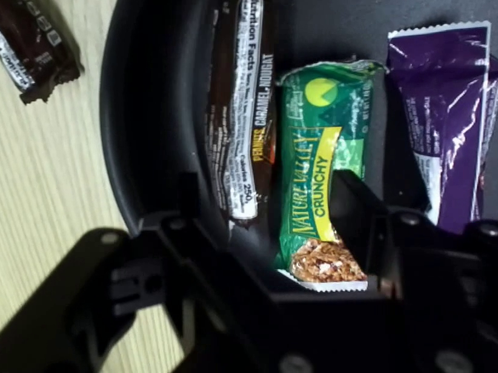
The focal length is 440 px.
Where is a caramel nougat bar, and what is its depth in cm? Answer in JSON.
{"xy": [243, 106], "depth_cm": 21.3}
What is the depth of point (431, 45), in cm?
20.0
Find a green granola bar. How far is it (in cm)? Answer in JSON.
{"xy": [318, 118], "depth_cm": 21.1}
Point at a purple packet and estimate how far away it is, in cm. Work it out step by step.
Position in the image: (449, 106)
Opposite edges: (434, 26), (481, 194)
Apparent span = √((481 - 434)² + (194 - 26)²) = 174 px
Real span ≈ 8.2 cm
Distance from the camera = focal length × real span / apparent span = 440 × 8.2 / 174 = 20.7 cm
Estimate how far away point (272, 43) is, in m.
0.205
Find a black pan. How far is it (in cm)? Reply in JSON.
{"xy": [125, 118], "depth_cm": 20.2}
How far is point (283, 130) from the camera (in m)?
0.226
